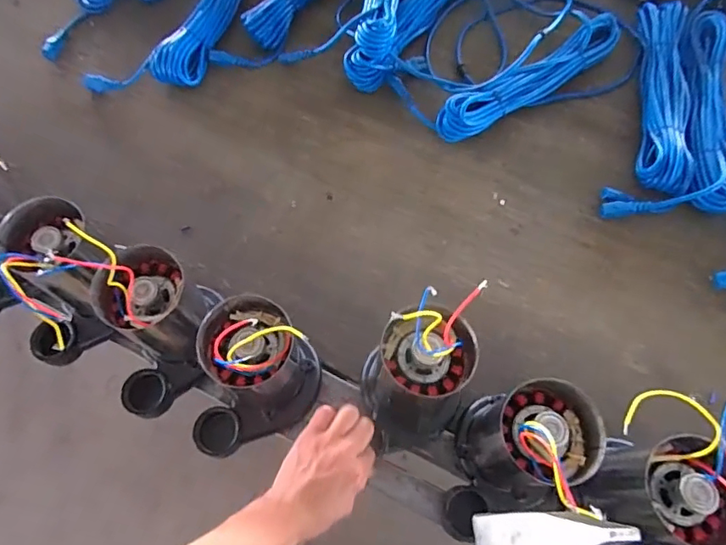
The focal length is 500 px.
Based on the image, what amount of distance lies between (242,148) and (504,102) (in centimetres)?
40.4

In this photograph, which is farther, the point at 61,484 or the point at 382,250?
the point at 61,484

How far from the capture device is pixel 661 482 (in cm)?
46.1

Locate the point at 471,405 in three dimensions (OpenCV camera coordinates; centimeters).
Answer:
(13.2, 16.1, 60.8)

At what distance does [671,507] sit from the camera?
454mm

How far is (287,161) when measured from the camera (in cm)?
75.5

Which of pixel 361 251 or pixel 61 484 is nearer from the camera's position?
pixel 361 251

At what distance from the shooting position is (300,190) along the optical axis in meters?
0.740

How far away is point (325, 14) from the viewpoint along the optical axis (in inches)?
36.67

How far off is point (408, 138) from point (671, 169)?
37.4 cm

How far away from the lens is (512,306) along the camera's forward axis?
0.662 m

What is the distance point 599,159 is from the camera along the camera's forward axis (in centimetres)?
76.1

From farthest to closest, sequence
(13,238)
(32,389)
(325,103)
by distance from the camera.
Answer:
1. (32,389)
2. (325,103)
3. (13,238)

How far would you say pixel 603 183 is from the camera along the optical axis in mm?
741

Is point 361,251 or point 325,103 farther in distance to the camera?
point 325,103

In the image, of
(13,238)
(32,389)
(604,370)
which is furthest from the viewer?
(32,389)

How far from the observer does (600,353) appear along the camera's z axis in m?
0.654

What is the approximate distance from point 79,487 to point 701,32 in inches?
79.24

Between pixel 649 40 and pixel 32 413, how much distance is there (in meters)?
1.826

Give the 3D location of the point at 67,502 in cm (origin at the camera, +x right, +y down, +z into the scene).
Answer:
(-99.8, 77.4, 165.3)

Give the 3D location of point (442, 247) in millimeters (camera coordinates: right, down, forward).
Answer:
(108, -35, 687)

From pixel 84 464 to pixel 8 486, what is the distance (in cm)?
30.3

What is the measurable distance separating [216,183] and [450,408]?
1.515 ft
